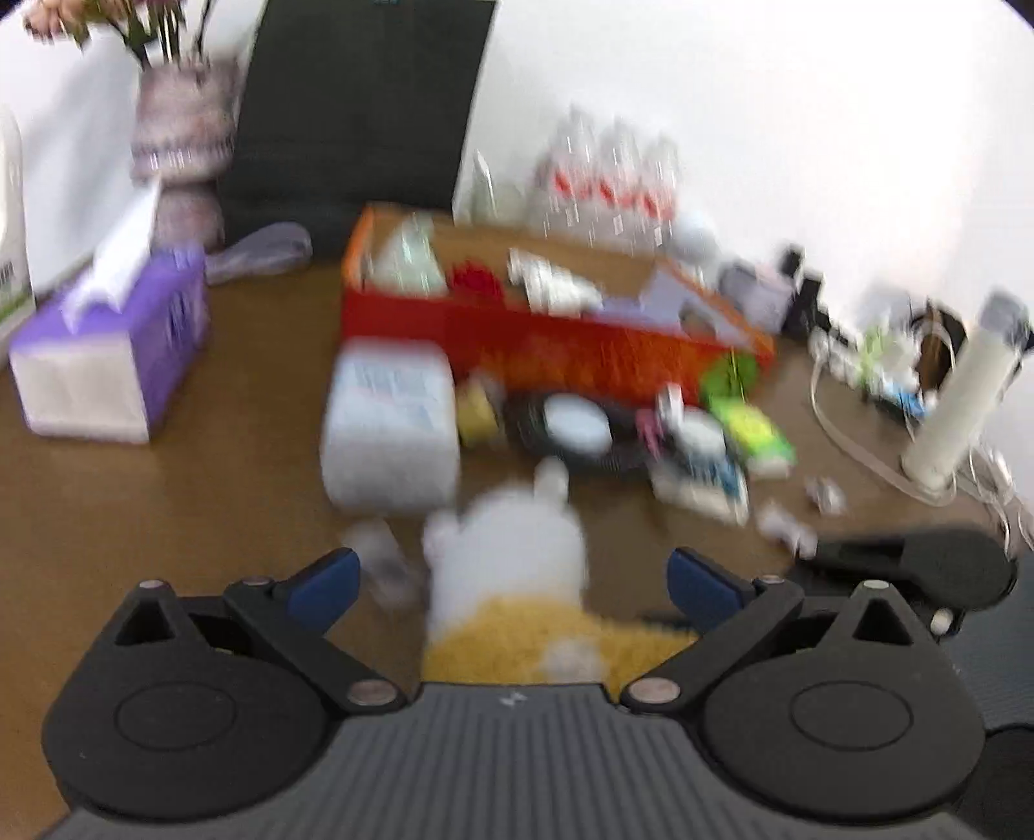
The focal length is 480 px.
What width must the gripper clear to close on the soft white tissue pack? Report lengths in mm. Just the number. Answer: 61
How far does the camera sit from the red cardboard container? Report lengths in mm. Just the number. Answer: 293
